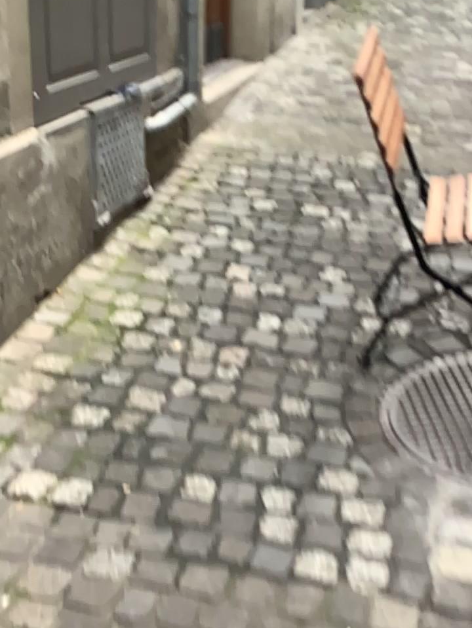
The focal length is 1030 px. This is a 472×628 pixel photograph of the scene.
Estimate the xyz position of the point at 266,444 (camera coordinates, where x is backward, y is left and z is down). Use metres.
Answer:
(-2.60, -0.08, 0.33)

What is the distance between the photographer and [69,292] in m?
3.24

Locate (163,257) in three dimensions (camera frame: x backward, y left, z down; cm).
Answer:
(-353, 25, -19)

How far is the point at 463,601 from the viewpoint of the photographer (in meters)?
2.10

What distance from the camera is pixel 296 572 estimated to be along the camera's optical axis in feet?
7.09

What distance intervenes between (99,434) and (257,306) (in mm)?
839

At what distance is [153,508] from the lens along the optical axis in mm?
2341

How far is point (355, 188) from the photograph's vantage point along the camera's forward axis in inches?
167

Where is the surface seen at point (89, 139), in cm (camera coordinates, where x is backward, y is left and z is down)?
(-335, 47, -57)

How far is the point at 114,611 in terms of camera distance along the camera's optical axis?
203cm

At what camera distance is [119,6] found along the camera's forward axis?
3531 mm

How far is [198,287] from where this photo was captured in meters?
3.35

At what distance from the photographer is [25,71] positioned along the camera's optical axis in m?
2.88
